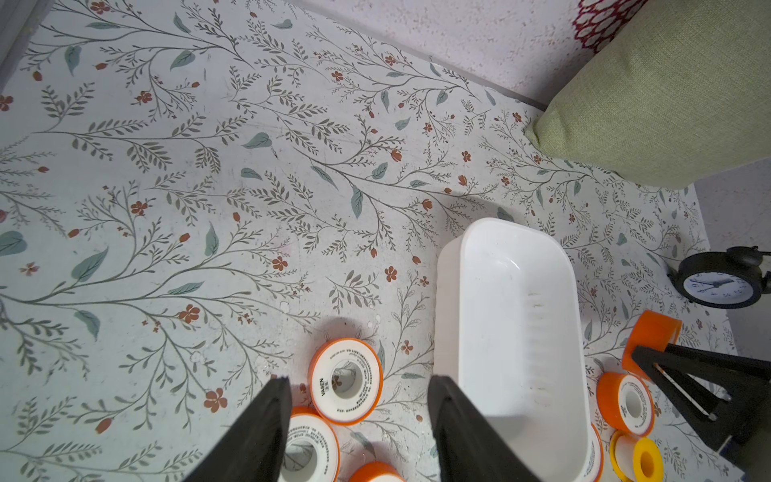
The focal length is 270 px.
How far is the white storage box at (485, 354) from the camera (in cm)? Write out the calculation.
Physical size ≈ 17.0 cm
Edge pixels: (434, 359), (581, 345)
Size in pixels = √((581 - 434)² + (359 - 345)²) = 148 px
Distance = focal length · physical size / size in pixels = 270 · 17.0 / 148 = 31.0 cm
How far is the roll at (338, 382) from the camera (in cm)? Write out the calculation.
Physical size ≈ 7.0 cm
Edge pixels: (311, 387), (382, 375)
Size in pixels = √((382 - 311)² + (387 - 375)²) = 72 px
Distance = focal length · physical size / size in pixels = 270 · 7.0 / 72 = 26.2 cm
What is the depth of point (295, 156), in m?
0.31
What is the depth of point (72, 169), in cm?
24.1
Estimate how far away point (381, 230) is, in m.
0.32
